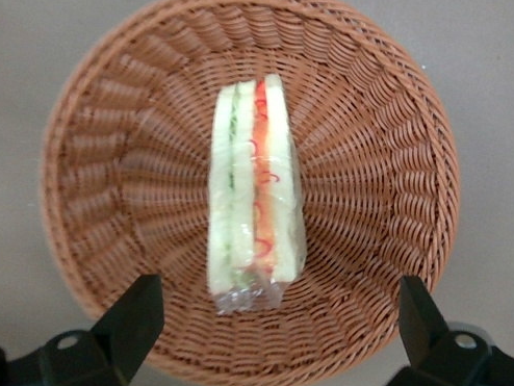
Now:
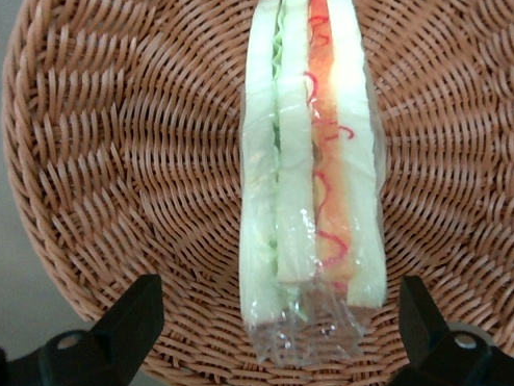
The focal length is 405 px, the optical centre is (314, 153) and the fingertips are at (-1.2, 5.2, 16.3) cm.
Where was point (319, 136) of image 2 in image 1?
[258, 180]
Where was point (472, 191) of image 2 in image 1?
[377, 215]
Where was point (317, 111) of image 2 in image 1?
[257, 165]
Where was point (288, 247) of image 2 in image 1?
[236, 247]
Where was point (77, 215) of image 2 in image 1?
[89, 240]
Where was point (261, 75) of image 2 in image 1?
[222, 141]
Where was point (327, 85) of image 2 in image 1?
[263, 148]
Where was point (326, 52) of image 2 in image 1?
[263, 126]
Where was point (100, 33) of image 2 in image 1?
[110, 110]
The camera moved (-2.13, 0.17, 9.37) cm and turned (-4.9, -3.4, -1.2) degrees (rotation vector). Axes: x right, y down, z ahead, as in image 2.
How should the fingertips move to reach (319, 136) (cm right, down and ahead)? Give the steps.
In image 1: (258, 180)
Lens distortion: small
With the camera's turn undone = (258, 180) rotated by (4.9, 3.4, 1.2) degrees = (282, 144)
Disparity in x = 282 - 319 = -37 px
Pixels from centre = 282 - 314 = -32 px
Depth = (focal length * move right - pixels from centre * move ahead) / disparity = (405 * (-2.13) - (-32) * 9.37) / (-37) = (-862.65 - (-299.84)) / (-37) = -562.81 / (-37) = 15.2 cm
Right of the camera = (x - centre x) * depth / focal length = (319 - 314) * 15.2 / 405 = 0.2 cm
Down from the camera = (y - centre y) * depth / focal length = (136 - 153) * 15.2 / 405 = -0.6 cm
From the fingertips = (right, down, depth) - fingertips = (0.2, -0.6, 15.2) - (-1.2, 5.2, 16.3) = (1.4, -5.8, -1.1) cm
If I closed now, would that point be between the fingertips? no
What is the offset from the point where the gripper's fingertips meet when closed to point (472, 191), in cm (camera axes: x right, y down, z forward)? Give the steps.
In image 1: (377, 215)
Lens distortion: small
With the camera's turn undone = (377, 215) rotated by (4.9, 3.4, 1.2) degrees = (400, 182)
Disparity in x = 400 - 472 = -72 px
Pixels from centre = 400 - 314 = 86 px
Depth = (focal length * move right - pixels from centre * move ahead) / disparity = (405 * (-2.13) - 86 * 9.37) / (-72) = (-862.65 - 805.82) / (-72) = -1668.47 / (-72) = 23.2 cm
Right of the camera ~ 9.2 cm
Down from the camera ~ 2.2 cm
From the fingertips = (right, down, depth) - fingertips = (9.2, 2.2, 23.2) - (-1.2, 5.2, 16.3) = (10.4, -3.0, 6.9) cm
If I closed now, would that point be between the fingertips? no
